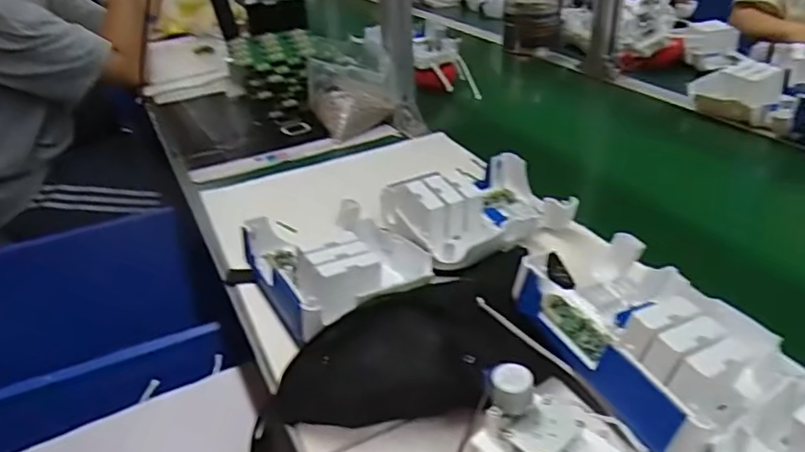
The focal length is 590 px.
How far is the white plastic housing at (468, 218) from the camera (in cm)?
67.2
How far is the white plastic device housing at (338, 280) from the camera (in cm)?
60.4
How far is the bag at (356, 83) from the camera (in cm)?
96.3
